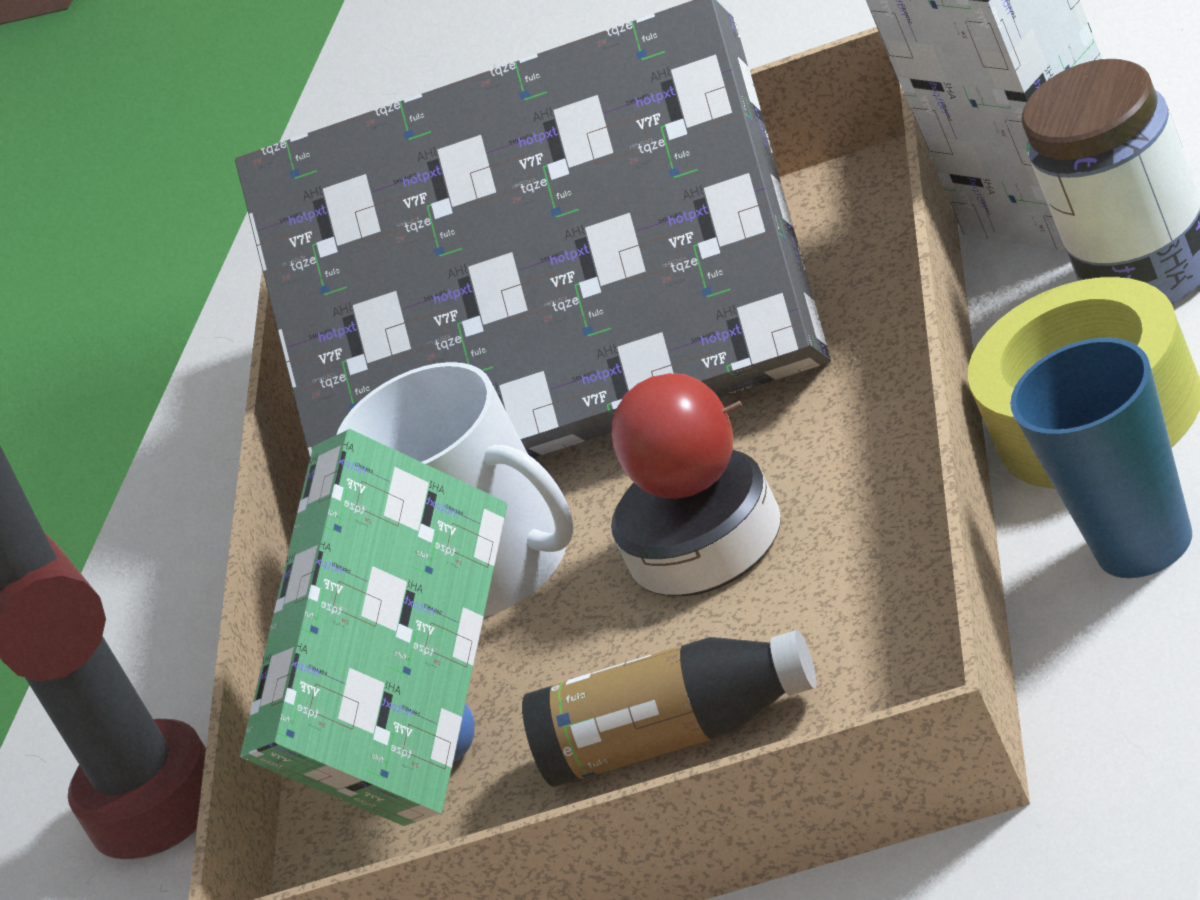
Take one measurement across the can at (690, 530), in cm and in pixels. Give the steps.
Real size ≈ 8.5 cm
Edges: (621, 553), (776, 502)
Size in the image = sqrt((776 - 621)^2 + (553 - 502)^2) = 163 px
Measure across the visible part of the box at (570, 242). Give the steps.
Real size ≈ 29.1 cm
Edges: (279, 336), (778, 175)
Size in the image = sqrt((778 - 279)^2 + (336 - 175)^2) = 524 px
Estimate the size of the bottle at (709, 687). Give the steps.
Real size ≈ 14.6 cm
Edges: (528, 743), (810, 657)
Size in the image = sqrt((810 - 528)^2 + (743 - 657)^2) = 295 px
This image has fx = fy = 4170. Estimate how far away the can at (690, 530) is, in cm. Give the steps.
Depth = focal length * real size / size in the image = 4170 * 8.5 / 163 = 217.5 cm
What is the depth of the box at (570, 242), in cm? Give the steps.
Depth = focal length * real size / size in the image = 4170 * 29.1 / 524 = 231.6 cm
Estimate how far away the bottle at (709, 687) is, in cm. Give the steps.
Depth = focal length * real size / size in the image = 4170 * 14.6 / 295 = 206.4 cm
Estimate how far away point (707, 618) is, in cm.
214.6
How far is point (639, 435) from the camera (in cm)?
213.5
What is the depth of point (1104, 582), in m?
2.051
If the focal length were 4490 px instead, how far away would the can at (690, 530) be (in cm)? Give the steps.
Depth = focal length * real size / size in the image = 4490 * 8.5 / 163 = 234.1 cm
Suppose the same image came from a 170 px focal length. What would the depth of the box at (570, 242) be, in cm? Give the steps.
Depth = focal length * real size / size in the image = 170 * 29.1 / 524 = 9.4 cm
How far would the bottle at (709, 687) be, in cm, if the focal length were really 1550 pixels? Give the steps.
Depth = focal length * real size / size in the image = 1550 * 14.6 / 295 = 76.7 cm
